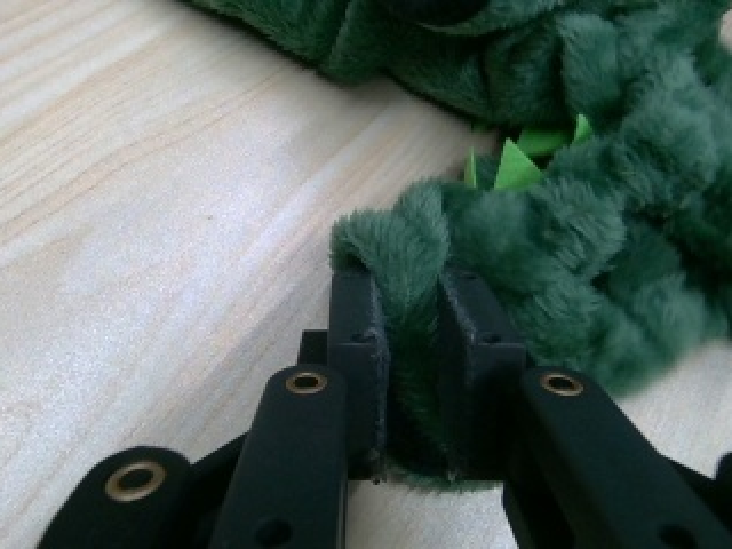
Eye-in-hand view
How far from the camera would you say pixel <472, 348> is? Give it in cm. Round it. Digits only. 7
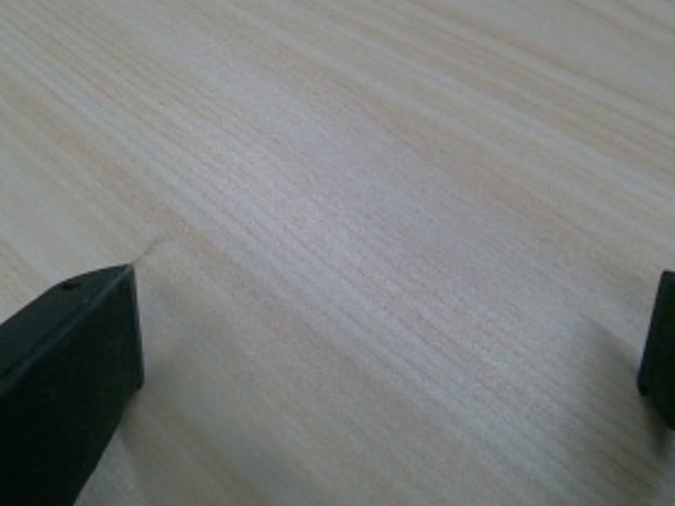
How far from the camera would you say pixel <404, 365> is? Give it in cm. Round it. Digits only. 10
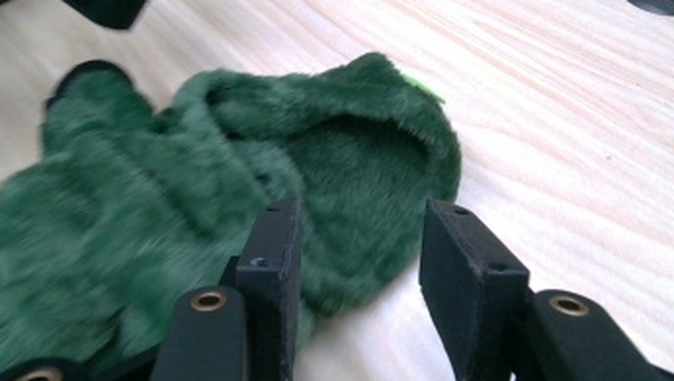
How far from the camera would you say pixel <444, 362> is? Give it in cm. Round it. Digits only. 16
